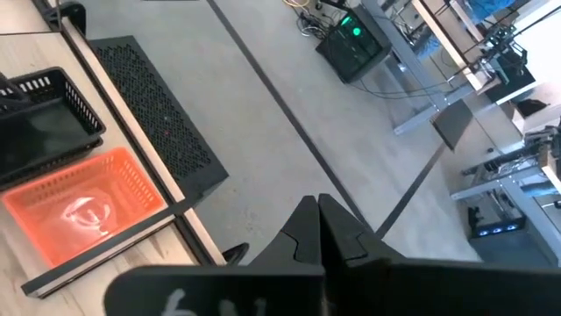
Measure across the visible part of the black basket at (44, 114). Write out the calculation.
Actual size ~ 14.7 cm
Edge pixels: (52, 68), (52, 168)
Apparent size = 168 - 68 = 100 px
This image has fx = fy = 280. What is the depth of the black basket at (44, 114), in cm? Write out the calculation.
Distance = focal length * actual size / apparent size = 280 * 14.7 / 100 = 41.2 cm
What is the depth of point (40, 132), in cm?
43.4
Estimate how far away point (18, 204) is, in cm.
35.3
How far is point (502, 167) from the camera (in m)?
2.955
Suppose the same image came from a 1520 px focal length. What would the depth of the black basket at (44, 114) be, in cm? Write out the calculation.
Distance = focal length * actual size / apparent size = 1520 * 14.7 / 100 = 223.4 cm
